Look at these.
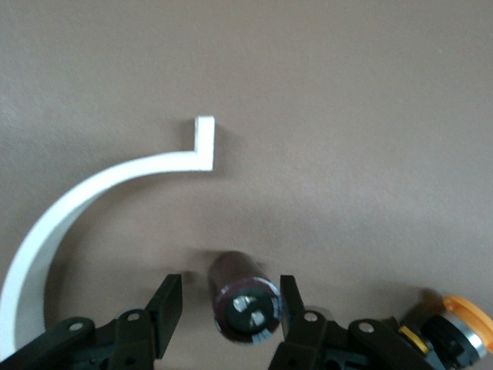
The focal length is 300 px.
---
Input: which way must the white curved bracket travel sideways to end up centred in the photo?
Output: right
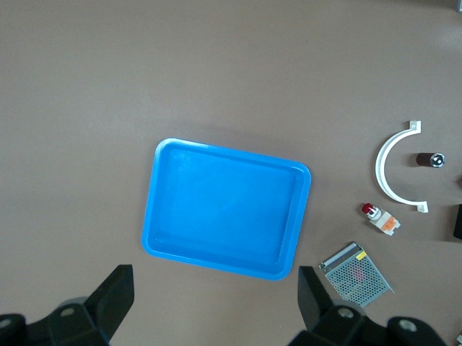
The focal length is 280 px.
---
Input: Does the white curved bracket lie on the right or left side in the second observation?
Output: right
